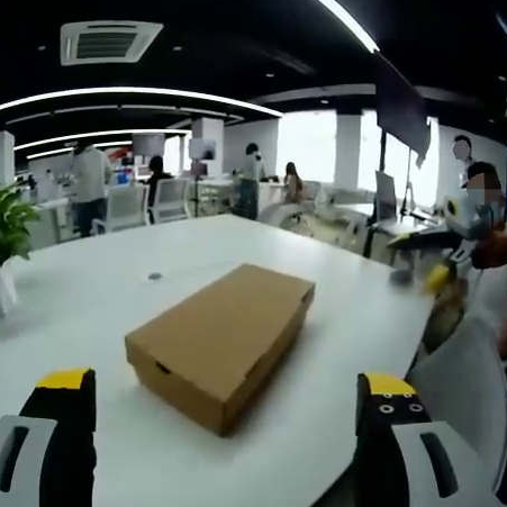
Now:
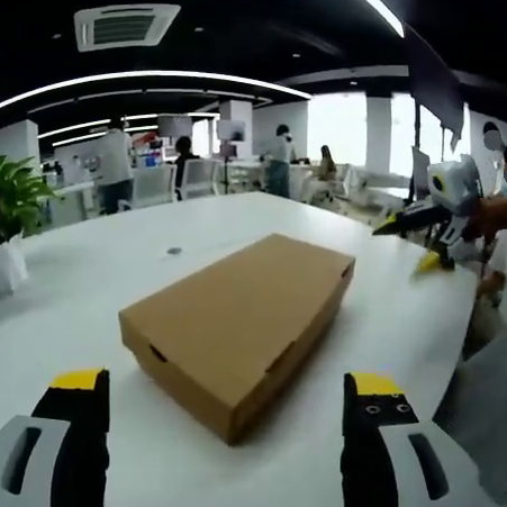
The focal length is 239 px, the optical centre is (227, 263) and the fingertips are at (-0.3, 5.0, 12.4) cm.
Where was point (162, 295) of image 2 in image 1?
[159, 322]
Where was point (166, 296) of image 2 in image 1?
[163, 323]
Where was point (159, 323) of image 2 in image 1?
[161, 344]
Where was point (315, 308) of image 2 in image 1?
[280, 328]
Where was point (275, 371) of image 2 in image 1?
[252, 376]
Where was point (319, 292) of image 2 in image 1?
[283, 315]
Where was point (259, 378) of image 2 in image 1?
[240, 380]
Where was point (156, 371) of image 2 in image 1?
[157, 384]
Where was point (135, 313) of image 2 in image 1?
[139, 336]
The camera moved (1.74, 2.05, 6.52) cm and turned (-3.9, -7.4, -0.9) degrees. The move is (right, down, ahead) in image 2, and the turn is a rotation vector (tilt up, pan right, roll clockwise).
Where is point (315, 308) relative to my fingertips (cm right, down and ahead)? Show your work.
Match in image 1: (280, 328)
Lens distortion: small
Without the rotation = (280, 328) rotated by (3.9, 7.4, 0.9) degrees = (311, 314)
Shift in y = 314 − 308 = 6 px, too small to triangulate
Depth ≈ 22.9 cm
Right of the camera ≈ 9.0 cm
Down from the camera ≈ 4.6 cm
Offset = (right, down, depth) − fingertips = (9.0, 4.6, 22.9) − (-0.3, 5.0, 12.4) = (9.3, -0.4, 10.5) cm
If I closed now, would that point be between the fingertips? no
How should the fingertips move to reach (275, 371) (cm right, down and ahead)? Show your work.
Match in image 1: (252, 376)
Lens distortion: too large to triangulate
Depth ≈ 18.1 cm
Right of the camera ≈ 4.1 cm
Down from the camera ≈ 9.0 cm
Offset = (right, down, depth) − fingertips = (4.1, 9.0, 18.1) − (-0.3, 5.0, 12.4) = (4.4, 4.0, 5.7) cm
If I closed now, would that point be between the fingertips? no
